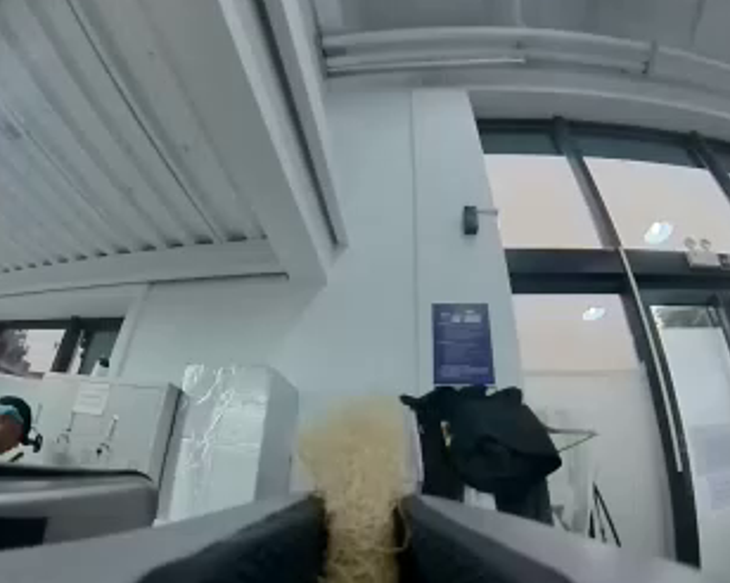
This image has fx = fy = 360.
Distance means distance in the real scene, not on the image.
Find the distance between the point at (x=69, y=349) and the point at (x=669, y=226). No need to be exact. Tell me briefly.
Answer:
5.2 m
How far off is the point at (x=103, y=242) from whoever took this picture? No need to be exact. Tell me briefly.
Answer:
The camera is 2.4 m from the point at (x=103, y=242).
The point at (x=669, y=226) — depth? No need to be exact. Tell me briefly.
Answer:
Close to 2.5 m.
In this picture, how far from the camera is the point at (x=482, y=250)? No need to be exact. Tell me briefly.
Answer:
It's about 2.1 m away.
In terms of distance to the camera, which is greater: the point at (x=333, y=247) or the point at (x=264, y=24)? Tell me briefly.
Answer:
The point at (x=333, y=247) is deeper.
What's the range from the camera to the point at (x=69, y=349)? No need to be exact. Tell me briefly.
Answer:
It's 2.5 m away.
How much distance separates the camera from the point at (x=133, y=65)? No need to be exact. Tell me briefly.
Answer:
The depth is 1.3 m.
